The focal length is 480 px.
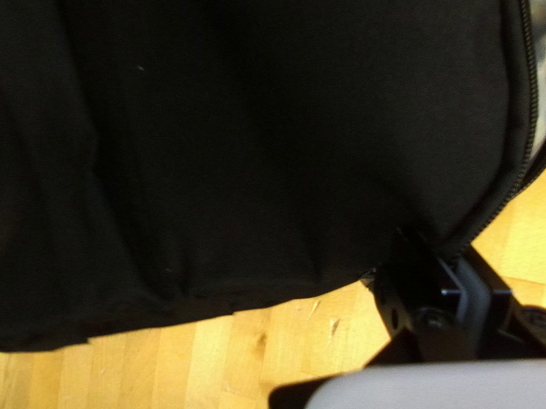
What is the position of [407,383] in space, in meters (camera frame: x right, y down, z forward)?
(0.022, 0.030, 0.078)

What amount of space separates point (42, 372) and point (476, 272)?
0.385 metres

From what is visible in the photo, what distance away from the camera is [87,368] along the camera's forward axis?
1.254ft

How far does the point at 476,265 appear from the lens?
0.134m

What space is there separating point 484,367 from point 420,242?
6.6cm

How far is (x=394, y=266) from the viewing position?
0.488ft

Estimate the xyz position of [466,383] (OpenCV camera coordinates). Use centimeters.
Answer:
(3.1, 2.9, 7.9)

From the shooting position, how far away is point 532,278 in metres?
0.313

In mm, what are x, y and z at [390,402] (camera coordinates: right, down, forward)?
(18, 31, 75)

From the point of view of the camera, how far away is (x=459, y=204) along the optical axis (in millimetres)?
144

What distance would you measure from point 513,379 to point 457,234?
68mm

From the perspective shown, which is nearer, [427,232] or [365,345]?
[427,232]

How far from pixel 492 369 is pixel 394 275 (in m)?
0.063

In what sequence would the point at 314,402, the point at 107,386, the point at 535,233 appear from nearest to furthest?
the point at 314,402
the point at 535,233
the point at 107,386

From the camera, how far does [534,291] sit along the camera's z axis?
31.3cm

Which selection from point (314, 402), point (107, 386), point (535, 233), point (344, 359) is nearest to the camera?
point (314, 402)

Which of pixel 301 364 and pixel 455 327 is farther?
pixel 301 364

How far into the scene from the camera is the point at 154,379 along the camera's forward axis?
37.0 cm

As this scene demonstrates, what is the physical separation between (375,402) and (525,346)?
0.058 m

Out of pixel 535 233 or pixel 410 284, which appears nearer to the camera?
pixel 410 284

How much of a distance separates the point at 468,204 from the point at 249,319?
238 millimetres

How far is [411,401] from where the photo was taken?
7.5 cm

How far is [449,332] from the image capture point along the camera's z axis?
112 mm
